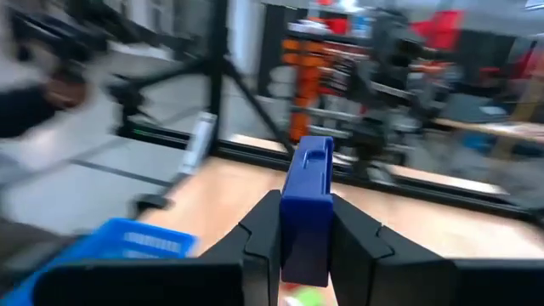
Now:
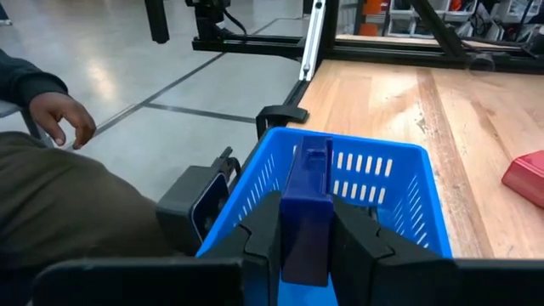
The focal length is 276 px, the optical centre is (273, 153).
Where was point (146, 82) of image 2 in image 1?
[80, 139]
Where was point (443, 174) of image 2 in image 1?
hidden
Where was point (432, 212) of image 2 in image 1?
hidden
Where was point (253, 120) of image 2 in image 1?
hidden
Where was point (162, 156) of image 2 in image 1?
[78, 218]
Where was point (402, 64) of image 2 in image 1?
[266, 166]
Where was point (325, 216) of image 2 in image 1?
on the gripper
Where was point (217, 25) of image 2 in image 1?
[133, 119]
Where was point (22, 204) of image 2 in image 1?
out of view
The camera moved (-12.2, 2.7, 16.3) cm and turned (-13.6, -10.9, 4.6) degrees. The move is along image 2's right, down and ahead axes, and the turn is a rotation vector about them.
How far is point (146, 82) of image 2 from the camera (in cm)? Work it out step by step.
Match in image 1: (80, 139)
Lens distortion: small
With the camera's turn undone = (80, 139) rotated by (13.6, 10.9, -4.6) degrees = (142, 89)
Shift in y = 89 - 82 = 7 px, too small to triangulate
Depth ~ 249.1 cm
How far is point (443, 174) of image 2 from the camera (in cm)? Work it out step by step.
Match in image 1: hidden, so can't triangulate
Depth ~ 24.9 cm
